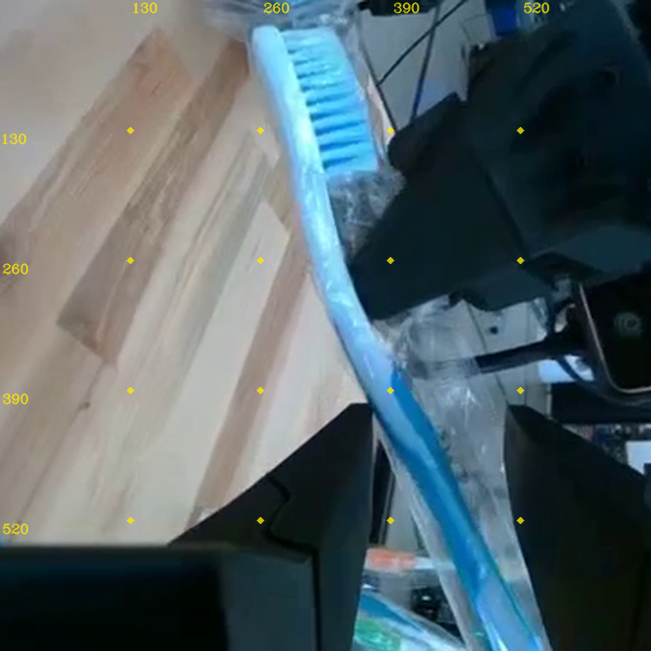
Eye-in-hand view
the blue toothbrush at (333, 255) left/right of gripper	left
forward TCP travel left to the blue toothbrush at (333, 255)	0.7 centimetres
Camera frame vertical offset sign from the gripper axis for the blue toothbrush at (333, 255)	up
